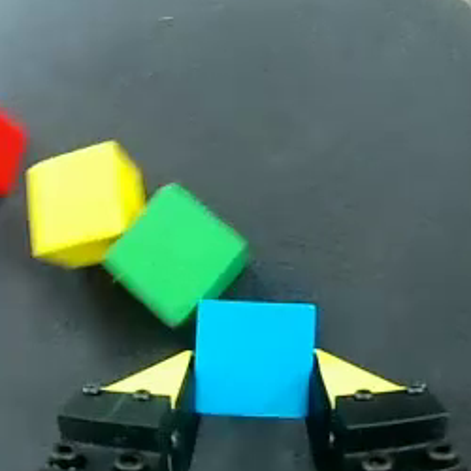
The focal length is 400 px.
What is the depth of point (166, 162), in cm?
14.8
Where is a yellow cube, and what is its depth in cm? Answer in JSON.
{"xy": [85, 193], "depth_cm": 11.3}
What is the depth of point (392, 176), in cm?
14.6
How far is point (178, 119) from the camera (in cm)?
15.3
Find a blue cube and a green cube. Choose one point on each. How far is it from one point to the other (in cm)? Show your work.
Blue cube: at (253, 343), depth ≈ 9.6 cm
Green cube: at (178, 259), depth ≈ 10.9 cm
Offset in the image plane ≈ 2.9 cm
Depth offset = 10.9 - 9.6 = 1.3 cm
Straight-line distance = √(offset in the image plane² + depth offset²) = √(2.9² + 1.3²) = 3.2 cm
